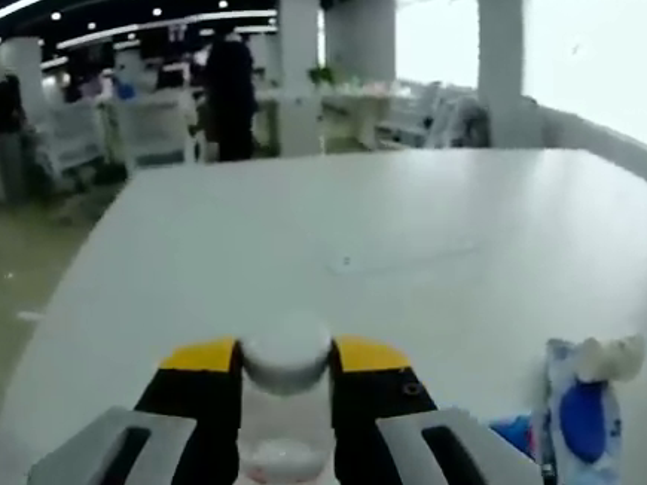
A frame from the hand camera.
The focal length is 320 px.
Q1. If I'm looking through this camera, how far away is the spot at pixel x=507, y=58? Report lengths in meters.
A1. 2.16

Q2. How far into the scene is the spot at pixel x=58, y=23, counting from the camera? Report lengths in meters.
A2. 2.80

Q3. Which one is less deep in the scene, the spot at pixel x=219, y=347 or the spot at pixel x=87, y=81?
A3. spot at pixel x=219, y=347

Q4. Report the point-to-point distance between the spot at pixel x=87, y=81 and the spot at pixel x=219, y=347. Report lengths in meters.
A4. 3.47

